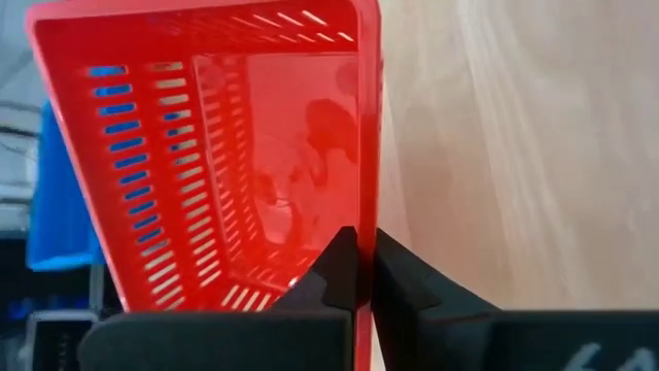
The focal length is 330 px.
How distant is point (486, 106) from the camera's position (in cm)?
17.5

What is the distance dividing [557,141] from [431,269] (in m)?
0.12

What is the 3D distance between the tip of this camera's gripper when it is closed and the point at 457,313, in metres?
0.05

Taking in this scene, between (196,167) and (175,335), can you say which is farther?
(196,167)

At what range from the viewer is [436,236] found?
0.590ft

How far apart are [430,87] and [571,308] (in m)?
0.13

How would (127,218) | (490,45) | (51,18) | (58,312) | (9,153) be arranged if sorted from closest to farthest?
1. (51,18)
2. (127,218)
3. (490,45)
4. (58,312)
5. (9,153)

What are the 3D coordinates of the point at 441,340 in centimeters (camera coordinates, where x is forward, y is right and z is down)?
(5.1, 1.7, 2.3)

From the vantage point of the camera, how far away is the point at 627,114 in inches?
5.65

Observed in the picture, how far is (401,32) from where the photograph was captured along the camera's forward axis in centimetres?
20.9

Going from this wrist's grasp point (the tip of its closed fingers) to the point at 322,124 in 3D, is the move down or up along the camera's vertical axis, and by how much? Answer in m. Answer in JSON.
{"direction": "up", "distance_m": 0.047}

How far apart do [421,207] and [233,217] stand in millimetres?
102

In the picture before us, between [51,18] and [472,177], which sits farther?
[472,177]

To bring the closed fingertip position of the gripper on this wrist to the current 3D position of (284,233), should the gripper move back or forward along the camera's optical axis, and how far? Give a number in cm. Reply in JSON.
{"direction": "forward", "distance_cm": 5.9}

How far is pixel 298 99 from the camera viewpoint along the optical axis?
146 mm

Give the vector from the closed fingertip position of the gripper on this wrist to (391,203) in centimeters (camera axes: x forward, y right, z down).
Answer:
(8.6, 2.5, -1.0)

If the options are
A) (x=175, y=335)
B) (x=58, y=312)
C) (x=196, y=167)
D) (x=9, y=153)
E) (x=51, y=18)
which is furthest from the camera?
(x=9, y=153)

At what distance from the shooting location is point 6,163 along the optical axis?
1.92 metres

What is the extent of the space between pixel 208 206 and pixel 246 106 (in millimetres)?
52

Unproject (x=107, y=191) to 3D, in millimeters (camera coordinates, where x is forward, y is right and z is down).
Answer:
(129, -88, 1)

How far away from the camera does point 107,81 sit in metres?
0.12

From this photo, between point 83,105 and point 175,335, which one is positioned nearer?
point 175,335

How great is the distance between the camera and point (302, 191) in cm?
15.9

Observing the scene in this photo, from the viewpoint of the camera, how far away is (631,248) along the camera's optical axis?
13.7 cm

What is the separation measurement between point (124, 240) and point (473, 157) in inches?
6.64

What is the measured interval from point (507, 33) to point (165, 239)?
199 millimetres

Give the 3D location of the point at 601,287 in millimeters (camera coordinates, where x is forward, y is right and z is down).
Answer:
(140, 114, 42)
